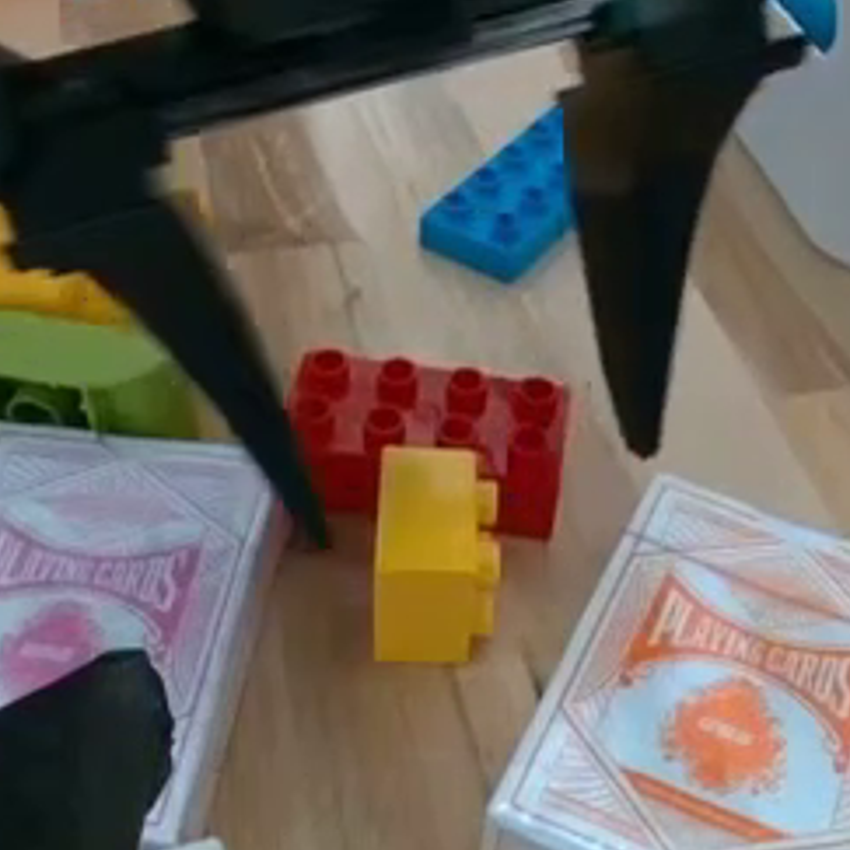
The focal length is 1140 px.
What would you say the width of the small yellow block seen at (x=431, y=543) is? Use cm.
2.4 cm
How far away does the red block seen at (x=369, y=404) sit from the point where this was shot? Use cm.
26.0 cm
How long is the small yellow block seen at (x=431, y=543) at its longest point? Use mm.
43 mm
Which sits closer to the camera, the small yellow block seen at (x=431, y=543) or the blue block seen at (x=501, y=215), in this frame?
The small yellow block
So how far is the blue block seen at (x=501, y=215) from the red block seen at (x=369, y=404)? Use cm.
9.1 cm
